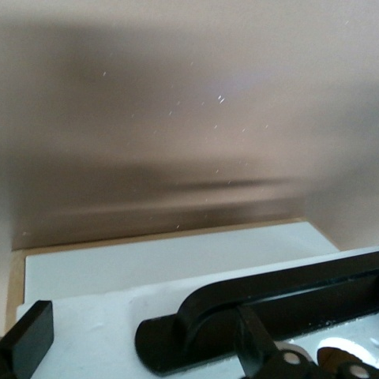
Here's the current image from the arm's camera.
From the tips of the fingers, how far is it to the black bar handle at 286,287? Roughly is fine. About 8 cm
